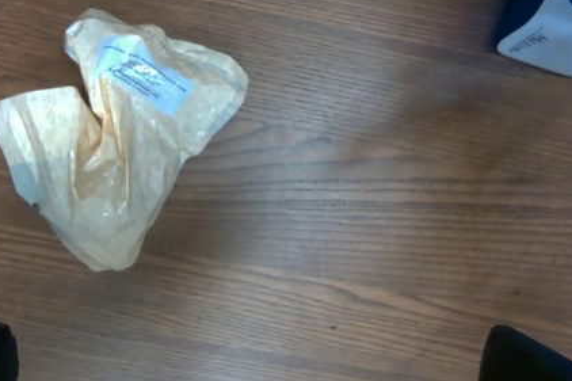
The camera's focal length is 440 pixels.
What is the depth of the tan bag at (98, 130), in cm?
32.2
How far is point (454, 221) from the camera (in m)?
0.39
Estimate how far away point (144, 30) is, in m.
0.33
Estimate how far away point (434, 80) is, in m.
0.38
